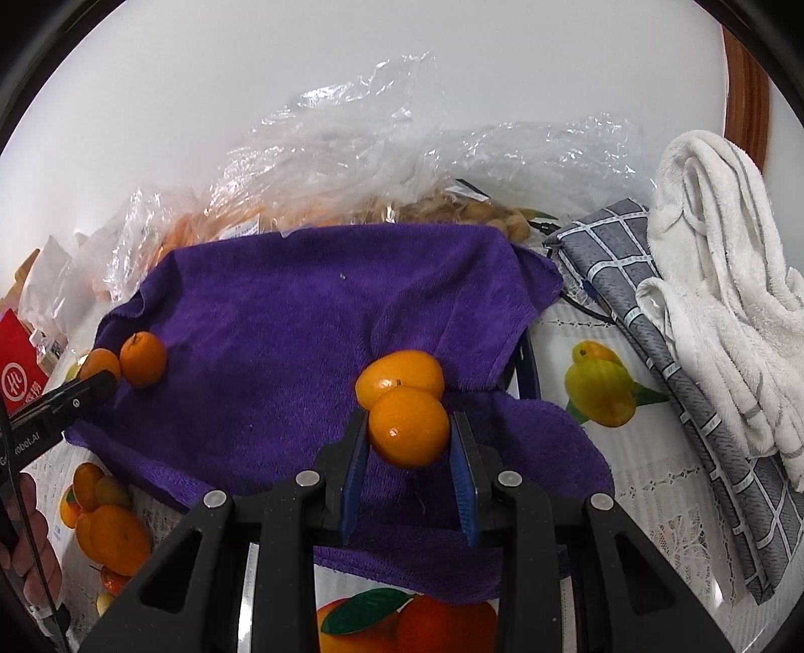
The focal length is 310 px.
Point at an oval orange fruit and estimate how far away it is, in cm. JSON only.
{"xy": [414, 368], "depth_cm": 13.7}
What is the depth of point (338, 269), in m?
0.23
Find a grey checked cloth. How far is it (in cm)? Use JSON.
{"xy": [604, 250], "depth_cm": 18.8}
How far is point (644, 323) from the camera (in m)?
0.15
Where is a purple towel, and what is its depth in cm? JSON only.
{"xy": [269, 325], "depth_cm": 20.6}
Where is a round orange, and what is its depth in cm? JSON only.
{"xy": [408, 422], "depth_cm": 10.3}
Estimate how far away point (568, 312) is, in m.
0.20
